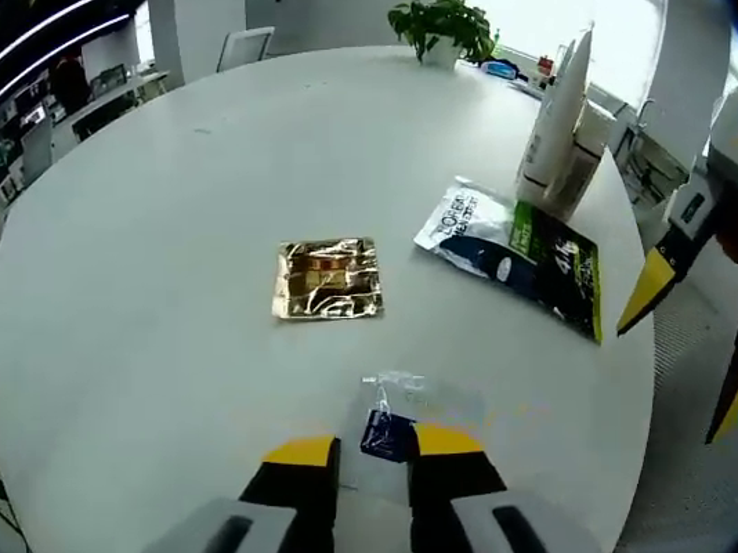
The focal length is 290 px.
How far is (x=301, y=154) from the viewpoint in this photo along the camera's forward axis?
279 millimetres

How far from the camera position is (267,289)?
16.9 cm

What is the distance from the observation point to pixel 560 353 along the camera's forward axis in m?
0.153

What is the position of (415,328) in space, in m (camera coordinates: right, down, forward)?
(0.026, 0.029, 0.159)

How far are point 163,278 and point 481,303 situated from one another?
215mm

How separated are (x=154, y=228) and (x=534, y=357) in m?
0.304

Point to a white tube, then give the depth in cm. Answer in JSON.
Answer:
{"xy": [560, 116], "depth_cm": 16.9}

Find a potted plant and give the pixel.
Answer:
[441, 22]

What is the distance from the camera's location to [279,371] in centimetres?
13.8

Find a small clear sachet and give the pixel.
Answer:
[393, 418]

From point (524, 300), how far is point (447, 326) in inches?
2.51

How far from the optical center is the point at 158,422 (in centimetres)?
10.9

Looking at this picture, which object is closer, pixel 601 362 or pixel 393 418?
pixel 393 418

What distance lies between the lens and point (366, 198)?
233 millimetres

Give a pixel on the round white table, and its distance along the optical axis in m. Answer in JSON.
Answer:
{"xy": [165, 310], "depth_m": 0.153}

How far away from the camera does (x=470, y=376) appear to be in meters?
0.143

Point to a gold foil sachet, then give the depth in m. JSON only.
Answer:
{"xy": [326, 278], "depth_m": 0.178}

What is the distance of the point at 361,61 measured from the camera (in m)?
0.727

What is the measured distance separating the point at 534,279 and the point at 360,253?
12.6 cm

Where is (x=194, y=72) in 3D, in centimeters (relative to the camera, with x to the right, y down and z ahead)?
(-148.0, -179.4, 171.3)

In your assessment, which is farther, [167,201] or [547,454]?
[167,201]

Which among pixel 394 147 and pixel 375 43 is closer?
pixel 394 147
